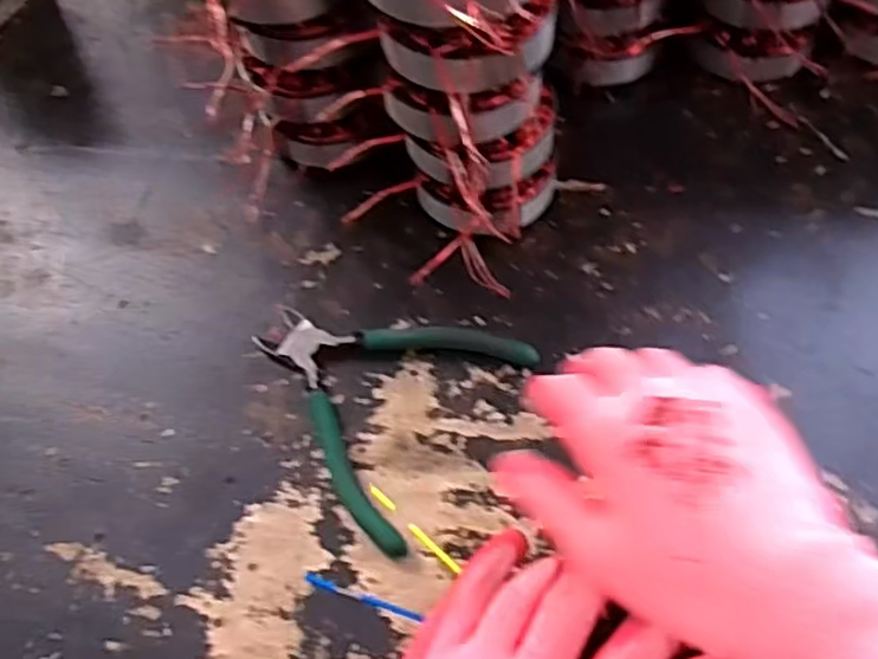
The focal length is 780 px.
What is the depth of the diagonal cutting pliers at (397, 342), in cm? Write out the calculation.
Edge pixels: (261, 352), (538, 352)
Physical size across the view ≈ 15.2 cm
Apparent size = 538 - 261 = 277 px
Distance from the camera = focal length · physical size / apparent size = 780 · 15.2 / 277 = 42.8 cm
